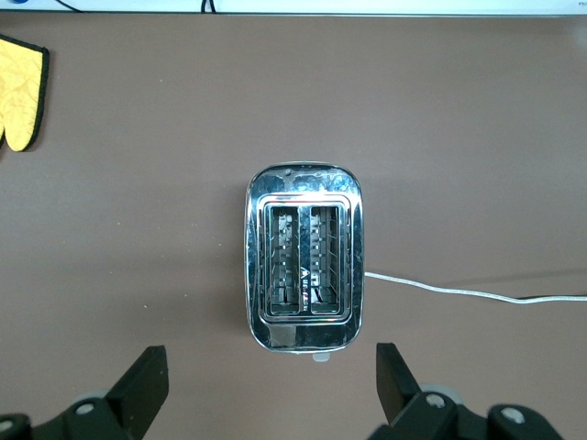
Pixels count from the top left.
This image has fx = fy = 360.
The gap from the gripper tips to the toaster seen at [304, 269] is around 294 mm.
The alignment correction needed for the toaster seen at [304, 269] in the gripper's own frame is 25 mm right and 36 mm down.
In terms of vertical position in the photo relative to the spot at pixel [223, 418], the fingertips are further up.
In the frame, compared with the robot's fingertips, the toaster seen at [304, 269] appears higher.
